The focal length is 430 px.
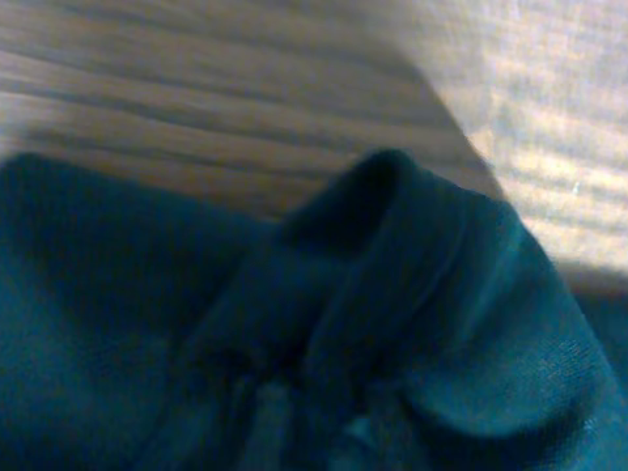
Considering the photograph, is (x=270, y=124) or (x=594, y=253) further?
(x=594, y=253)

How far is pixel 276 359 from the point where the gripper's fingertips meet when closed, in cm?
1.8

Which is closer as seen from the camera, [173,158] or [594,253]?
[173,158]

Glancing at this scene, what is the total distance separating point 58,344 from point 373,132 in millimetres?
96

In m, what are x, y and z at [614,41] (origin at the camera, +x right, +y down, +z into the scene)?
(0.089, -0.058, 0.121)

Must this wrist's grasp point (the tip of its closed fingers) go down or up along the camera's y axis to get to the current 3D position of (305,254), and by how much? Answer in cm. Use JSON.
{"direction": "up", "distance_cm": 2.9}

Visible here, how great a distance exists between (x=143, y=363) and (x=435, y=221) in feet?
0.274

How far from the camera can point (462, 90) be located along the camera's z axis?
115 mm

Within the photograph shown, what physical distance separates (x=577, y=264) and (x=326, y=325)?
87mm

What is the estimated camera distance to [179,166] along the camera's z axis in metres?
0.106

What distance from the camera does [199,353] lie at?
109 mm

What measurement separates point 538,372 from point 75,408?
123 mm

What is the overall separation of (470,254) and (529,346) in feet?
0.103

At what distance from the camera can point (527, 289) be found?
0.120 metres

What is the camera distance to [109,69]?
9.9 centimetres

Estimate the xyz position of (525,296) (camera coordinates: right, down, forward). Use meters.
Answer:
(0.061, 0.017, 0.119)

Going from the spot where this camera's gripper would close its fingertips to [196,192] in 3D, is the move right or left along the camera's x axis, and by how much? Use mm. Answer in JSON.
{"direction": "left", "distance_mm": 32}

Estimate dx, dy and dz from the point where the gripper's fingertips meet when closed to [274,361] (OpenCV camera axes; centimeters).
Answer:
(-1.3, -0.2, 1.2)

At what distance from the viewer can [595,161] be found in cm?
12.7

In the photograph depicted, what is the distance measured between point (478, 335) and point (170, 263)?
8.3 centimetres

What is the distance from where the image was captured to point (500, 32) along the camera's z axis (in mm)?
114

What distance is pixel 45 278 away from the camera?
103 mm

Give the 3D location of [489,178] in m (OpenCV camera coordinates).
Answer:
(0.051, -0.017, 0.122)

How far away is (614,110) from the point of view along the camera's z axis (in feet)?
0.412
